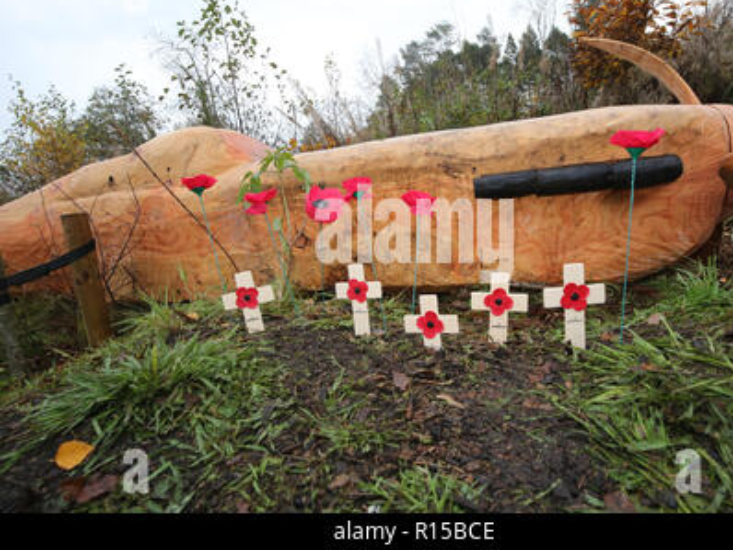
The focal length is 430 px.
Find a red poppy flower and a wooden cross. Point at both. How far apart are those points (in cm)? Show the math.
Red poppy flower: at (636, 138), depth: about 61.6 cm
Wooden cross: at (575, 302), depth: about 68.0 cm
Gap in the image plane: about 25.2 cm
Depth gap = 68.0 - 61.6 = 6.4 cm
Total distance = sqrt(gap in the image plane^2 + depth gap^2) = sqrt(25.2^2 + 6.4^2) = 26.0 cm
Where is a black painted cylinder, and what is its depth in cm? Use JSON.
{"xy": [579, 179], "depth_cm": 80.7}
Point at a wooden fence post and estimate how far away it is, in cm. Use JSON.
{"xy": [87, 280], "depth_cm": 88.4}
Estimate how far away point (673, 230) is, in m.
0.818
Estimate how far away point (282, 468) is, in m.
0.517
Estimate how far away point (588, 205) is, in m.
0.838
